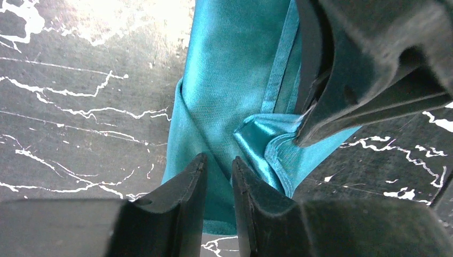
How far away does the napkin at (235,70) sit from the point where this was shot?
Answer:
143 millimetres
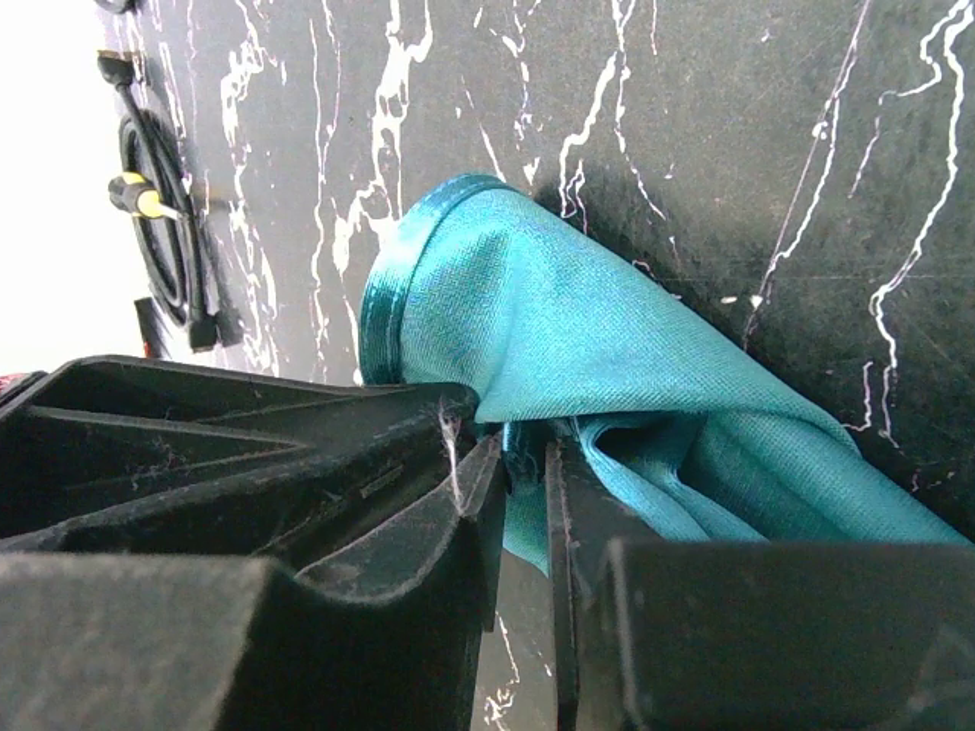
How far away does the napkin at (596,320) sit from the point where this was shot?
Answer:
119 millimetres
